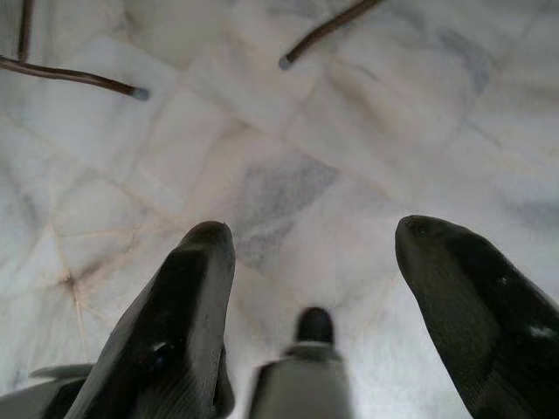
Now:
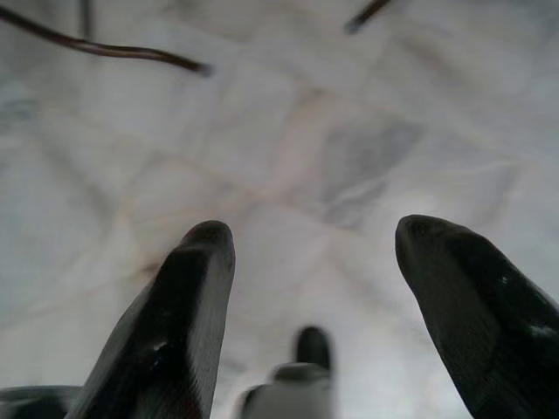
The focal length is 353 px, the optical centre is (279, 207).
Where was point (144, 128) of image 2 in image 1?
[79, 146]
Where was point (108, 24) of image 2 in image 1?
[59, 41]
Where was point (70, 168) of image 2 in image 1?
[7, 177]
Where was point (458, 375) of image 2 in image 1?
on the gripper
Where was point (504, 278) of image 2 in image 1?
on the gripper
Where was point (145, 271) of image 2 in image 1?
[64, 283]
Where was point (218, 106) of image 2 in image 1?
[150, 131]
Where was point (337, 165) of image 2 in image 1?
[249, 201]
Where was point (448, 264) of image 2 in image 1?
on the gripper
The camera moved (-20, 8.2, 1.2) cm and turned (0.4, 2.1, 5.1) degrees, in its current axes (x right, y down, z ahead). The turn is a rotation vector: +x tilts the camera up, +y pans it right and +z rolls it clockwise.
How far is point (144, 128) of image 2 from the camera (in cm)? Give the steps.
Match in image 1: (79, 146)
Lens distortion: small
Without the rotation = (79, 146) rotated by (-0.4, -2.1, -5.1) degrees = (57, 166)
Parallax in x = 57 - 144 = -87 px
Pixels from centre = 57 - 279 = -222 px
Depth = (focal length * move right - pixels from centre * move ahead) / parallax = (353 * (-20) - (-222) * 1.2) / (-87) = (-7060 - (-266.4)) / (-87) = -6793.6 / (-87) = 78.1 cm
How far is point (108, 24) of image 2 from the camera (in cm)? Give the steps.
Match in image 1: (59, 41)
Lens distortion: small
Without the rotation = (59, 41) rotated by (-0.4, -2.1, -5.1) degrees = (27, 61)
Parallax in x = 27 - 108 = -81 px
Pixels from centre = 27 - 279 = -252 px
Depth = (focal length * move right - pixels from centre * move ahead) / parallax = (353 * (-20) - (-252) * 1.2) / (-81) = (-7060 - (-302.4)) / (-81) = -6757.6 / (-81) = 83.4 cm
